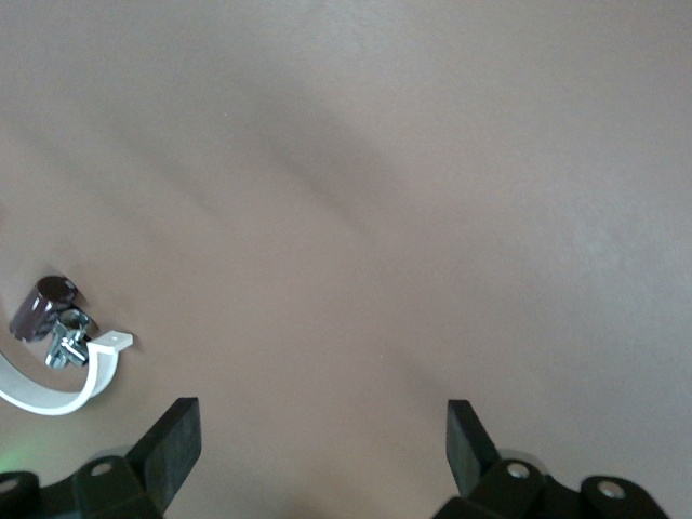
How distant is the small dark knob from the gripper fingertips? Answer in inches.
12 inches.
